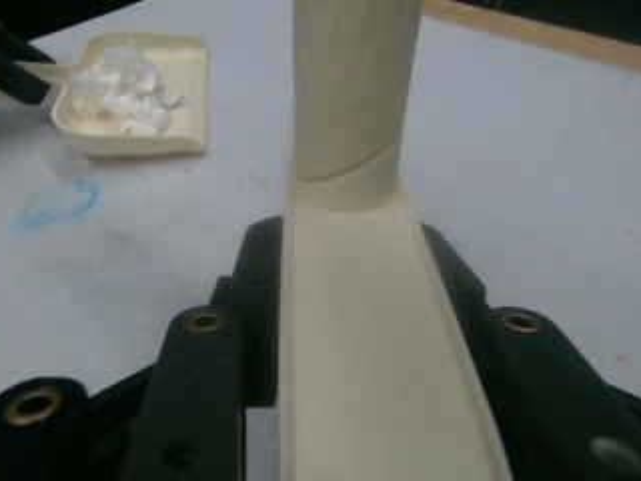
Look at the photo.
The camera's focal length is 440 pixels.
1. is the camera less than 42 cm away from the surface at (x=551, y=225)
Yes.
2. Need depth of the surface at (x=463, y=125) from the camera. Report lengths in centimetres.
Approximately 31.9 cm.
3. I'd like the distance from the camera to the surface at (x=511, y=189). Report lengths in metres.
Approximately 0.272 m.
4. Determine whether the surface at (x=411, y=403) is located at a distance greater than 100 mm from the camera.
No.
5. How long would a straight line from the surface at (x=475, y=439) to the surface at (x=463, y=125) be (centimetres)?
Approximately 29.4 cm.
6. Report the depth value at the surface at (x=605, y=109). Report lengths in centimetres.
Approximately 32.4 cm.
